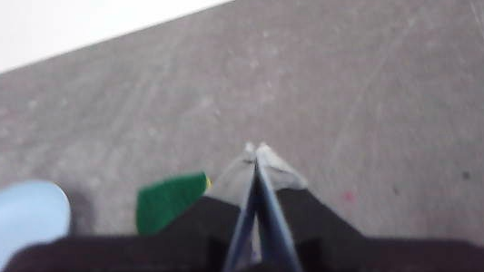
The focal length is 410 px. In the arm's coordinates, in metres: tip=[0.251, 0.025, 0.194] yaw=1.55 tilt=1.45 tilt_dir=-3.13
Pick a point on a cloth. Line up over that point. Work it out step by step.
Cloth: at (171, 201)
Spot straight below the gripper: below the image
Offset right in the image ≈ -0.117 m
Offset up in the image ≈ 0.150 m
Image right, in the arm's axes = (cos(yaw), sin(yaw)) = (cos(1.55), sin(1.55)) = (0.021, 1.000)
Image up, in the arm's axes = (-sin(yaw), cos(yaw)) = (-1.000, 0.021)
Move = offset right · image right + offset up · image up = -0.117 · (0.021, 1.000) + 0.150 · (-1.000, 0.021) = (-0.152, -0.114) m
Goal = tip + move = (0.251, 0.025) + (-0.152, -0.114) = (0.099, -0.089) m
Length of the move = √((-0.152)² + (-0.114)²) = 0.190 m
Already lined up (within 0.02 m)? 0.190 ≥ 0.02, so no
